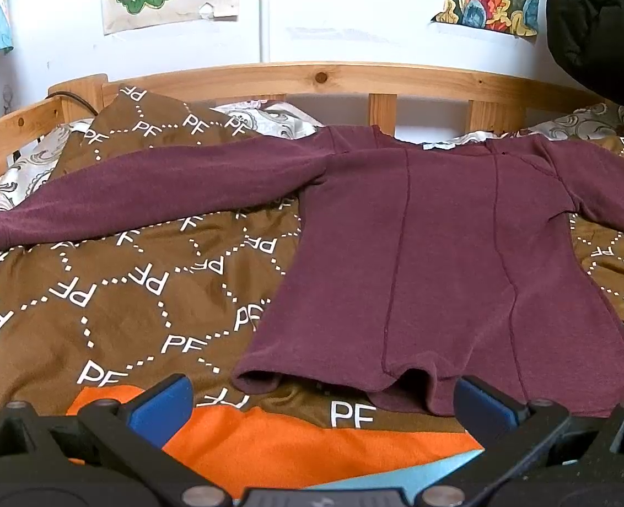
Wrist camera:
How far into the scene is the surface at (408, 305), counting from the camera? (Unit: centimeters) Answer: 37.0 cm
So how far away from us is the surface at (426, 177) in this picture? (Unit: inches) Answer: 20.7 in
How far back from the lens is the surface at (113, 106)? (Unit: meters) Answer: 0.464 m
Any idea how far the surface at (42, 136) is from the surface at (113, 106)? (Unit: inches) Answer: 7.4 in
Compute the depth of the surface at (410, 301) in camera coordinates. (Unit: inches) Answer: 14.7 in
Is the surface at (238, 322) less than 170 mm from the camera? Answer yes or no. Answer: No
